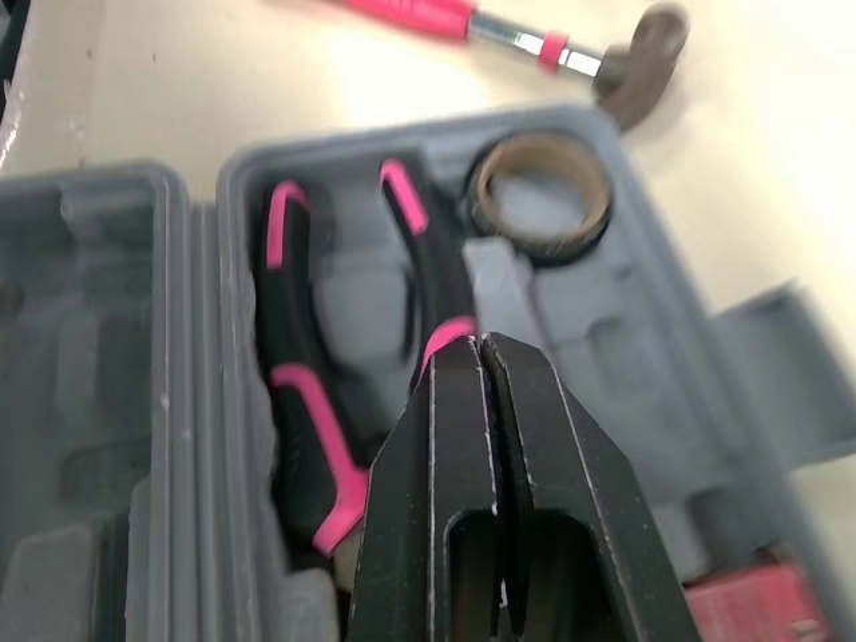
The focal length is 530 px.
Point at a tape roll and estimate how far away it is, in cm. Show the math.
Position in the image: (557, 154)
Endpoints: (483, 160), (604, 229)
Span in the image = sqrt((604 - 483)^2 + (229 - 160)^2) = 139 px
Actual span: about 4.0 cm
Distance = focal length * actual span / span in the image = 530 * 4.0 / 139 = 15.3 cm
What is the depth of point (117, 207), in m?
0.14
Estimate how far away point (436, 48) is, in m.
0.20
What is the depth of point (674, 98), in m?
0.20
